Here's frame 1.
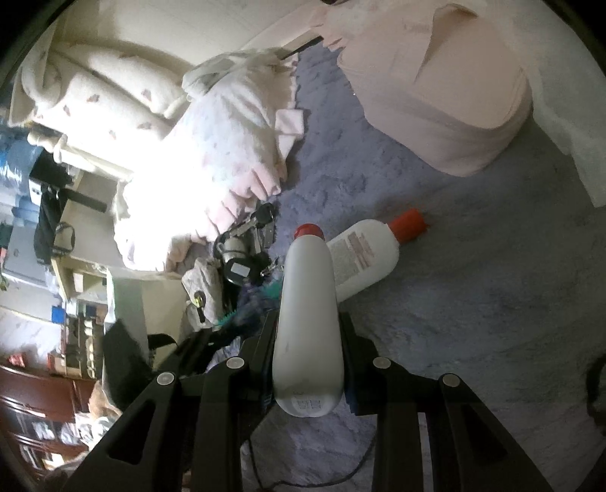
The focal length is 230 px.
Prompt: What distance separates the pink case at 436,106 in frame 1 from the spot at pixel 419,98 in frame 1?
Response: ~1.4 cm.

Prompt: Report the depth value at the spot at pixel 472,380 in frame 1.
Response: ~13.4 cm.

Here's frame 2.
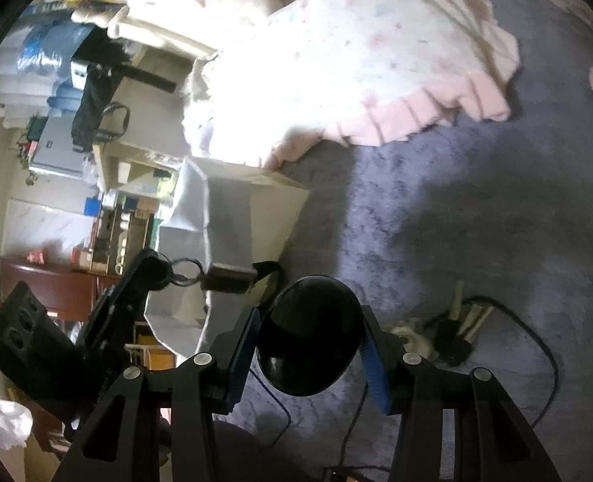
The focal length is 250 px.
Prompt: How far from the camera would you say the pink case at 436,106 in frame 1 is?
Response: ~11.9 cm.

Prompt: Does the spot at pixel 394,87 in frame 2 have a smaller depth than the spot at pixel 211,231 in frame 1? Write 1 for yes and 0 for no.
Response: 1

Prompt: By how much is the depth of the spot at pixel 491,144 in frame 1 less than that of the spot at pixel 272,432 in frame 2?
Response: 22.0 cm.

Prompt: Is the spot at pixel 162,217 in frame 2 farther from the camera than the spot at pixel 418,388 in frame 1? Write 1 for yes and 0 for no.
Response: 1

